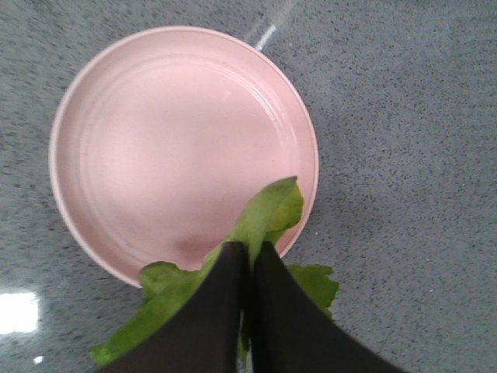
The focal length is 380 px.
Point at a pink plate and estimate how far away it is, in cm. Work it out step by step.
Location: (180, 120)
Edge pixels: (51, 177), (310, 121)
Span in the image = √((310 − 51)² + (177 − 121)²) = 265 px
Physical span ≈ 19.6 cm
Distance = focal length × physical span / span in the image = 380 × 19.6 / 265 = 28.1 cm
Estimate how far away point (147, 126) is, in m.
0.291
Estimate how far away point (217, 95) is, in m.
0.313
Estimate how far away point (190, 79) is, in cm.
30.4
